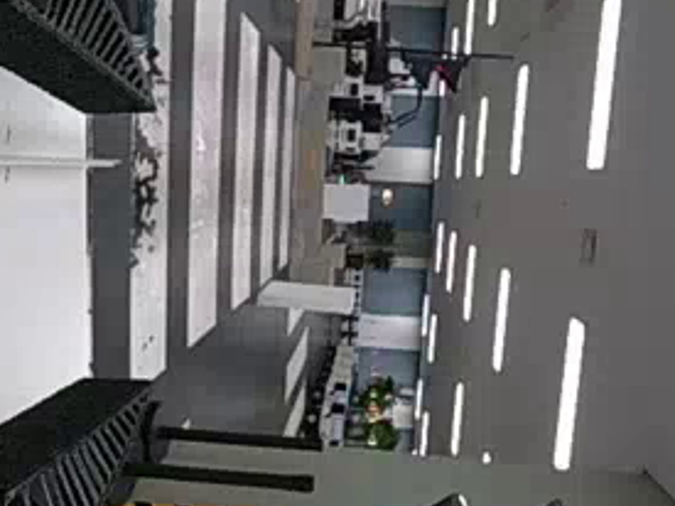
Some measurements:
Pixel (369,291) appears at a camera distance of 13.78 m.
Pixel (587,45) lies at roughly 4.24 m from the camera.
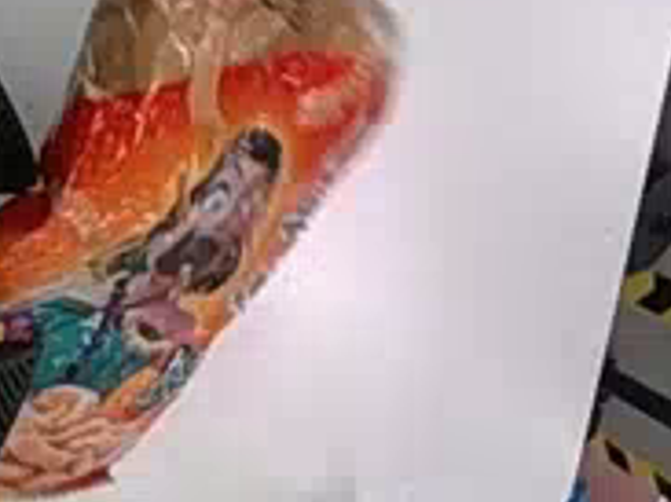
Pixel (254,371) appears at a camera distance of 0.39 m.
Pixel (621,86) lies at roughly 0.49 m from the camera.
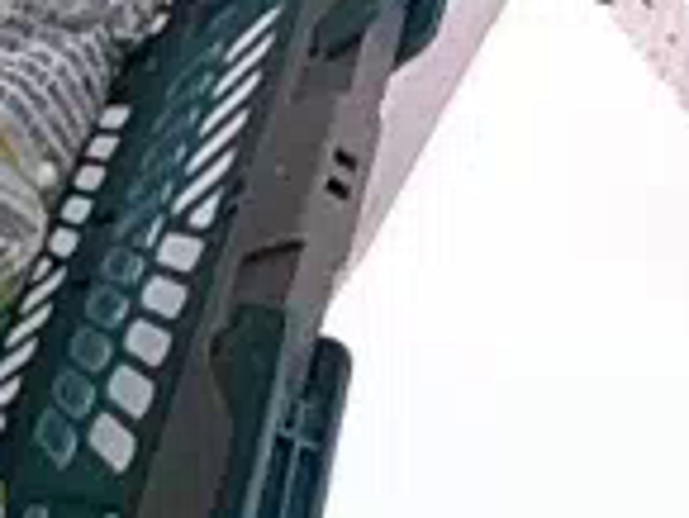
Pixel (553,16) appears at a camera distance of 0.46 m.
Pixel (420,335) lies at roughly 0.38 m from the camera.
